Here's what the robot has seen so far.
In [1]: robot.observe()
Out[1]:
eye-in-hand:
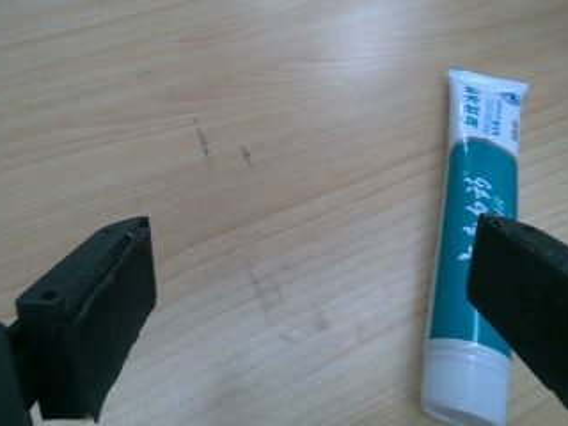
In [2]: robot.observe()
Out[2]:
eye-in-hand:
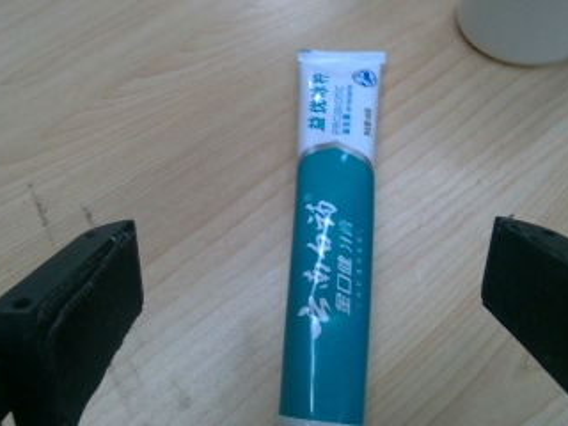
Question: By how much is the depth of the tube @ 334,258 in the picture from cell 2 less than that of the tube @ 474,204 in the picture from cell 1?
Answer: 2.4 centimetres.

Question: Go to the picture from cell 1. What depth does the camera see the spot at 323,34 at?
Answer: 27.5 centimetres.

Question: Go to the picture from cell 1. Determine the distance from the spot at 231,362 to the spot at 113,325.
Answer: 9.5 centimetres.

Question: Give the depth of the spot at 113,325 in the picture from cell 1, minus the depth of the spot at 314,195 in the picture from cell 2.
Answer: -8.6 centimetres.

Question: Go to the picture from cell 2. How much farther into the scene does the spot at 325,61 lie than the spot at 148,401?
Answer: 4.7 centimetres.

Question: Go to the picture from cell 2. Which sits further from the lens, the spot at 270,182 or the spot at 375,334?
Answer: The spot at 270,182.

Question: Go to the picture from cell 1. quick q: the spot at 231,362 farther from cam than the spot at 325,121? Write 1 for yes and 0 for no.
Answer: 0

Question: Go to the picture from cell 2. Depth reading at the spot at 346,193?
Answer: 16.1 centimetres.

